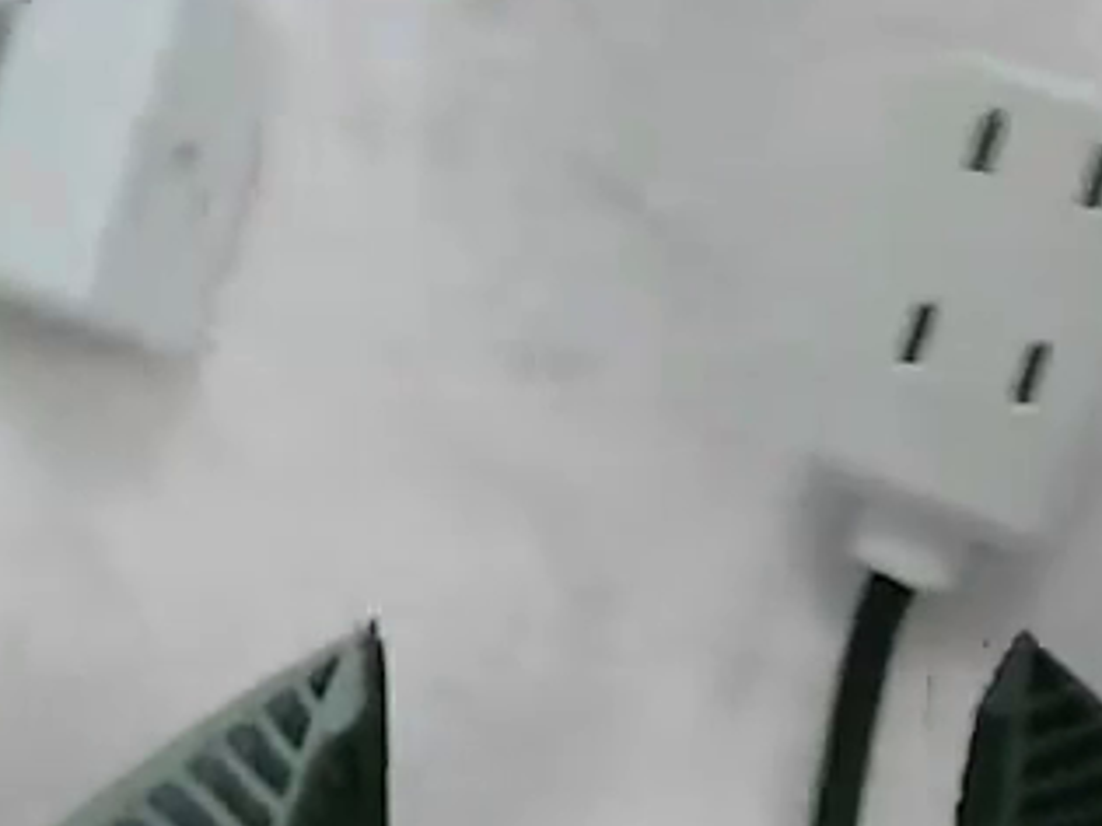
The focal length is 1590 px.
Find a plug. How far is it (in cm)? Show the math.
Position in the image: (1019, 211)
Endpoints: (890, 571), (1063, 90)
Size in the image = √((1063 - 890)² + (571 - 90)²) = 511 px
Real size ≈ 5.2 cm
Distance from the camera = focal length × real size / size in the image = 1590 × 5.2 / 511 = 16.2 cm
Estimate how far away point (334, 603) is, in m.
0.183
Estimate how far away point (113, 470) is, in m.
0.191
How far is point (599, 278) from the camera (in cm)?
17.8
